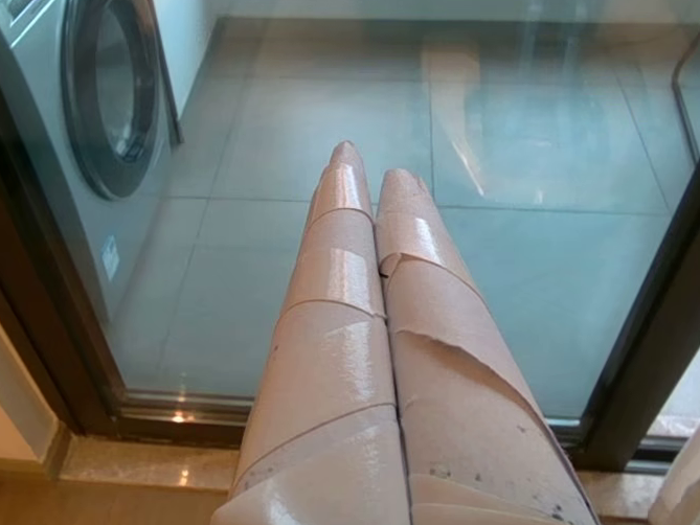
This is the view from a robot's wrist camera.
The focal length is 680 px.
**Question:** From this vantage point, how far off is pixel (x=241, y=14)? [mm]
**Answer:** 709

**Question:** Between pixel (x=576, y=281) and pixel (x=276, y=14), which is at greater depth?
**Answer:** pixel (x=576, y=281)

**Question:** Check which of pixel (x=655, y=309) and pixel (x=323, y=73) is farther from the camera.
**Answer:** pixel (x=655, y=309)

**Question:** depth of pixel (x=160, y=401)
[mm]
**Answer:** 1294

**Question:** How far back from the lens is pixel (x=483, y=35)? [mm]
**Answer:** 684

